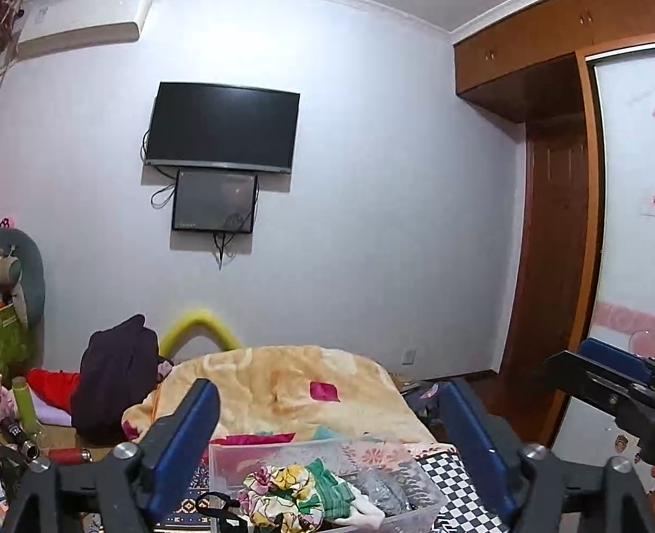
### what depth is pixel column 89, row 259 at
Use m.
1.347 m

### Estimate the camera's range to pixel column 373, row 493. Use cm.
32.4 cm

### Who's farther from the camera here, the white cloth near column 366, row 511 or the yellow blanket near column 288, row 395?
The yellow blanket

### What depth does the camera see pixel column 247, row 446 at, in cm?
36.4 cm

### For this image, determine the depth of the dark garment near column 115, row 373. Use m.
0.752 m

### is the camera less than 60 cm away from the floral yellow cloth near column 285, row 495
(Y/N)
Y

